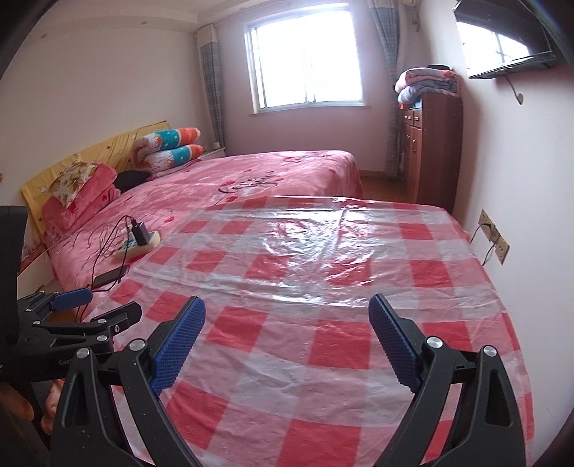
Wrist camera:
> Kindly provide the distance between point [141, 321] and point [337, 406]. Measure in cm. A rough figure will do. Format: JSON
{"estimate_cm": 26}
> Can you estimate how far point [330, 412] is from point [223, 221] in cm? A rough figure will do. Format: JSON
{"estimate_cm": 42}
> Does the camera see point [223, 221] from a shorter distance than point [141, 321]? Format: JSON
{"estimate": false}
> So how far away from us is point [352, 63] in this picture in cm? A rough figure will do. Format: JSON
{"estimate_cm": 185}
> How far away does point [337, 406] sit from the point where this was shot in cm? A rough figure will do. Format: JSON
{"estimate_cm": 14}
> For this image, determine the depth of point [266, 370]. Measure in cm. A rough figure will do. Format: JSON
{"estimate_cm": 18}
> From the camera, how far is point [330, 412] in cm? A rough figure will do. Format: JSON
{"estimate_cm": 13}
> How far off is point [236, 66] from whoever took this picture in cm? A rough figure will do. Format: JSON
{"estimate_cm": 224}
